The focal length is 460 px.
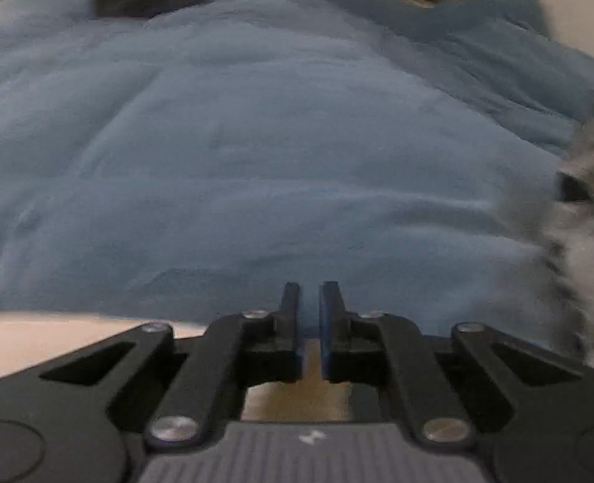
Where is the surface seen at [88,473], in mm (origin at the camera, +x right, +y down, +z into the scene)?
(-26, 30, 49)

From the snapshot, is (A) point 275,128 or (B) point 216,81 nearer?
(A) point 275,128

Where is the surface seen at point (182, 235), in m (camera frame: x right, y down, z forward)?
(-0.055, -0.002, 0.217)

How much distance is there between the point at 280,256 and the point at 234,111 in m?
0.18

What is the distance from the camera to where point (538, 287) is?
21.2 centimetres

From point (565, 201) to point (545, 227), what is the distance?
0.03 m

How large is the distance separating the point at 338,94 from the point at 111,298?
0.860 feet

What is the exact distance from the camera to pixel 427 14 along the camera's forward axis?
1.32m

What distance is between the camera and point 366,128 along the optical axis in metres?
0.32

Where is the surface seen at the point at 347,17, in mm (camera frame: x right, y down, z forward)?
(135, -606, 1145)

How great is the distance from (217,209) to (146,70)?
30.8cm

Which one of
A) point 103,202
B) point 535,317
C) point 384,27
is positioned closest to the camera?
point 535,317

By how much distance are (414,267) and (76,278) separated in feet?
0.49

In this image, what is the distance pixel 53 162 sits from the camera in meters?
0.28

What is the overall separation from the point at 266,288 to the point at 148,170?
132 millimetres

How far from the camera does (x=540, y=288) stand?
211 millimetres

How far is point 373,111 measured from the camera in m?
0.34

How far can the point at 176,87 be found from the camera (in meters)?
0.40

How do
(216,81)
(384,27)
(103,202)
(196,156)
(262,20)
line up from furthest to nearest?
(384,27)
(262,20)
(216,81)
(196,156)
(103,202)

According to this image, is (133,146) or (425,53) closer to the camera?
(133,146)

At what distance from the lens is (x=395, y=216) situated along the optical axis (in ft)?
0.73

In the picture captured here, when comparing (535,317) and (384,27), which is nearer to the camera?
(535,317)

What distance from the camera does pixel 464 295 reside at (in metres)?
0.18
